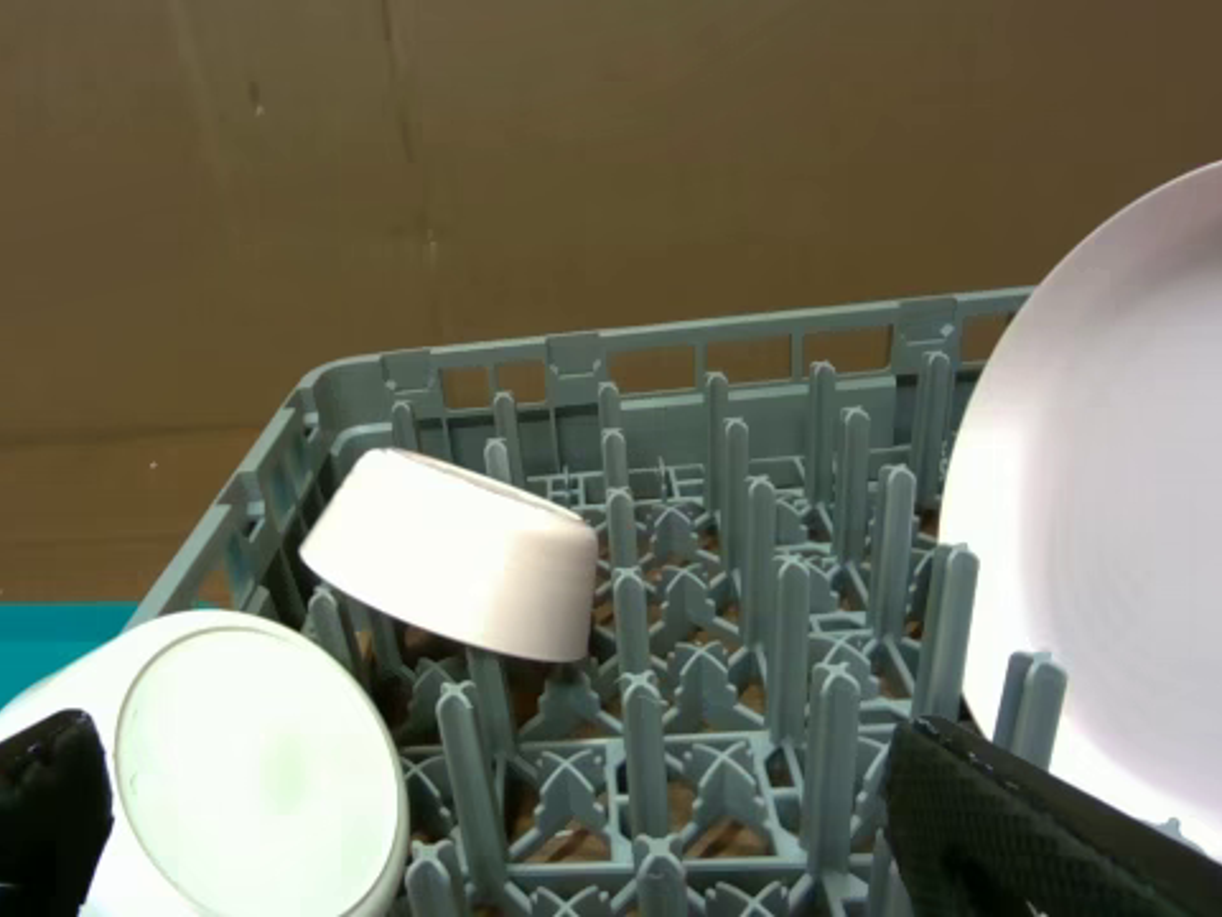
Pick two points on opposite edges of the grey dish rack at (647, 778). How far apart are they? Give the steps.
Physical span ≈ 27.1 cm
Edge pixels: (136, 618), (970, 601)
Span in pixels = √((970 - 136)² + (618 - 601)²) = 834 px
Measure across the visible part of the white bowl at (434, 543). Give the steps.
Physical span ≈ 10.1 cm
Edge pixels: (327, 510), (592, 598)
Span in pixels = √((592 - 327)² + (598 - 510)²) = 279 px
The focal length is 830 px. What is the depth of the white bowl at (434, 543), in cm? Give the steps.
Depth = focal length × physical span / span in pixels = 830 × 10.1 / 279 = 30.0 cm
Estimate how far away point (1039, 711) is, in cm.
21.8
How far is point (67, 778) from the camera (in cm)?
8.6
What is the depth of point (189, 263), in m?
0.623
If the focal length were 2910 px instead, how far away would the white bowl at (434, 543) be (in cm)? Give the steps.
Depth = focal length × physical span / span in pixels = 2910 × 10.1 / 279 = 105.3 cm
